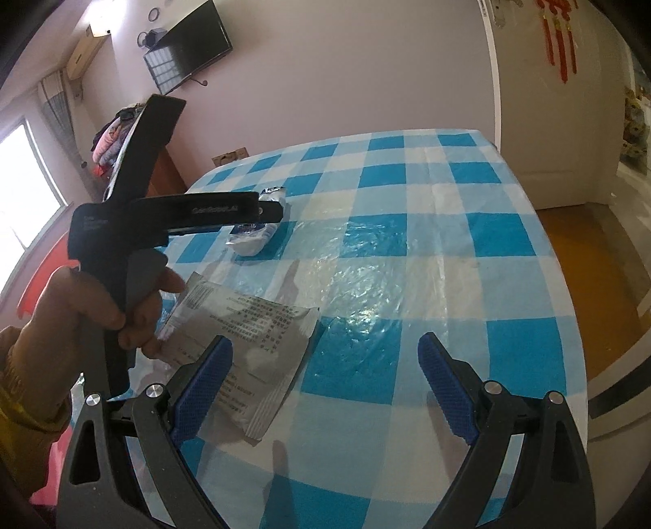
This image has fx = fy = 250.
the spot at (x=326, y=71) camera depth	1027 mm
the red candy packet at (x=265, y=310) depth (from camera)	No red candy packet in this image
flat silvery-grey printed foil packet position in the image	(x=243, y=346)
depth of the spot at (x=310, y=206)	278 mm
